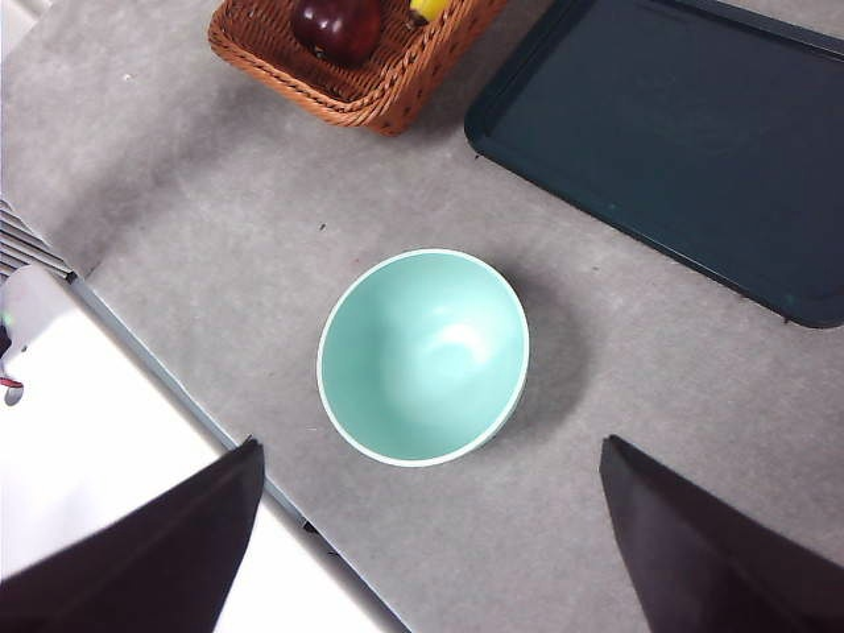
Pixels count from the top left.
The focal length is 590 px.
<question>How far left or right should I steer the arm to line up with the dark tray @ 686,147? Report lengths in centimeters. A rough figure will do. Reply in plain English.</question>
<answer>Measured left/right from the fingertips, the dark tray @ 686,147 sits 15 centimeters right.</answer>
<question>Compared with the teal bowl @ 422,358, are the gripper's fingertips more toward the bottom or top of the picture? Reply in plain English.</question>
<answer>The gripper's fingertips are closer to the bottom edge than the teal bowl @ 422,358.</answer>
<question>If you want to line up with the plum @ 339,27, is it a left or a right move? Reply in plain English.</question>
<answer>To center on the plum @ 339,27, the arm must translate left.</answer>
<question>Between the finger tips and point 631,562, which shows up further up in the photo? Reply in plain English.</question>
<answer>The finger tips are further up in the photo.</answer>
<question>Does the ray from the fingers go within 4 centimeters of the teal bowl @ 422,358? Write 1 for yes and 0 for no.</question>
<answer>0</answer>
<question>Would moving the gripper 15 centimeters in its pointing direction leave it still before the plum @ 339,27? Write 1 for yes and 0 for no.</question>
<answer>1</answer>
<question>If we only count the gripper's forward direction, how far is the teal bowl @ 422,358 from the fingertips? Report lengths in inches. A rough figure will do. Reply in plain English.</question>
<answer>The forward distance from the fingertips along the approach axis to the teal bowl @ 422,358 is 9 inches.</answer>
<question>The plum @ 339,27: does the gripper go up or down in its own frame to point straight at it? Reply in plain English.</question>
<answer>For pointing at the plum @ 339,27, the required vertical shift in the tool frame is up.</answer>
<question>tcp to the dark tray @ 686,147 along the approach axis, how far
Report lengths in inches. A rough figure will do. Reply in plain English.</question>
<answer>Along the gripper's pointing direction, the dark tray @ 686,147 lies ahead of the fingertips by 11 inches.</answer>
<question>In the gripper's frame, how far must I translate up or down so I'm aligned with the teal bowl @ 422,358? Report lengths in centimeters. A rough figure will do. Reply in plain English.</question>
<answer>For the arm to point straight at the teal bowl @ 422,358, its up/down shift in gripper coordinates is 9 centimeters down.</answer>
